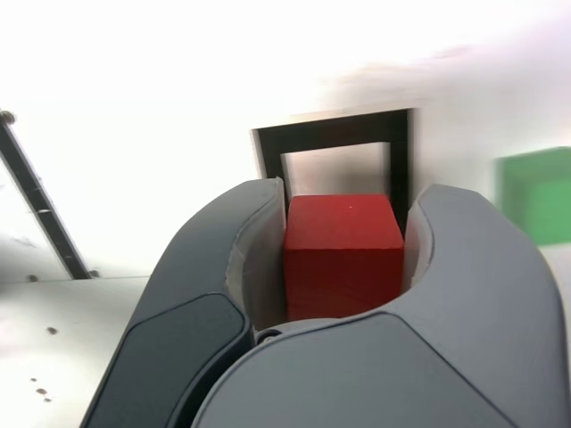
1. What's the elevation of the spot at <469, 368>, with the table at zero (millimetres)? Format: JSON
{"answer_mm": 176}
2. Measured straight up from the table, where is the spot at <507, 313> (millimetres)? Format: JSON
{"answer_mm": 165}
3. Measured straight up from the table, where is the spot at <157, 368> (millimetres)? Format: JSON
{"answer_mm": 176}
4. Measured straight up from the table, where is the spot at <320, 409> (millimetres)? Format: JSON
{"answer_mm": 183}
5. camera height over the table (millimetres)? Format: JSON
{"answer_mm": 214}
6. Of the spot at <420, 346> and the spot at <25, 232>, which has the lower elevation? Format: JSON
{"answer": "spot at <25, 232>"}
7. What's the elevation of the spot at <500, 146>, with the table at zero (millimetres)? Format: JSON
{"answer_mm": 0}
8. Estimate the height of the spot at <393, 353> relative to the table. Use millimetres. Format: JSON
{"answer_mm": 174}
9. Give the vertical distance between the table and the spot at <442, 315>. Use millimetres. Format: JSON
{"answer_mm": 166}
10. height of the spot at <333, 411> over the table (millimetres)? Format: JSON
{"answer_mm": 184}
